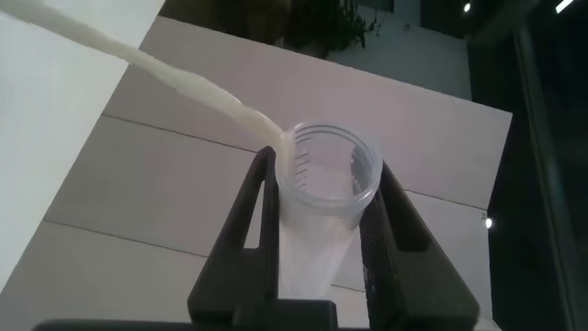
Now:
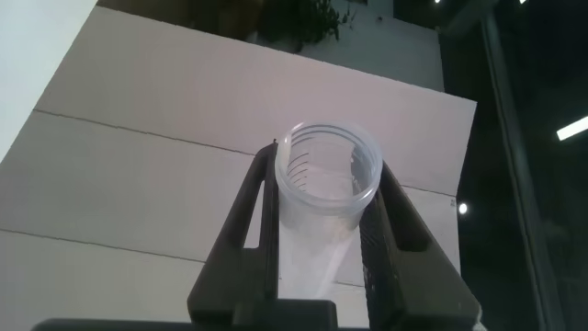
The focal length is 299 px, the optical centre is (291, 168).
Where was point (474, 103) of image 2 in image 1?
[509, 114]
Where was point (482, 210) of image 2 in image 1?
[512, 223]
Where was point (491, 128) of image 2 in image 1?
[521, 141]
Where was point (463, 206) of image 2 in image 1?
[491, 219]
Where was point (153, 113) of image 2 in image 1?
[188, 115]
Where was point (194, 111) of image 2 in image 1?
[227, 114]
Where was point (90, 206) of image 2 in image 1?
[126, 202]
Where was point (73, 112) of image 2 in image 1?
[113, 112]
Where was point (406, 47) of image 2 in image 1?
[433, 55]
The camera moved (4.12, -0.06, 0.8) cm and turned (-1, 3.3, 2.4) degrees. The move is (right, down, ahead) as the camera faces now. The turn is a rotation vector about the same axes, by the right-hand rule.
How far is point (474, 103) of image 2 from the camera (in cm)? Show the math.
In image 1: (509, 114)
Lens distortion: small
With the camera's turn undone = (509, 114) rotated by (1, -3.3, -2.4) degrees = (482, 102)
Shift in x = 482 - 474 = 8 px, too small to triangulate
Depth ≈ 120.1 cm
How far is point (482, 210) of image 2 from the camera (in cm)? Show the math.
In image 1: (512, 223)
Lens distortion: small
With the camera's turn undone = (512, 223) rotated by (1, -3.3, -2.4) degrees = (488, 207)
Shift in x = 488 - 482 = 6 px, too small to triangulate
Depth ≈ 288.5 cm
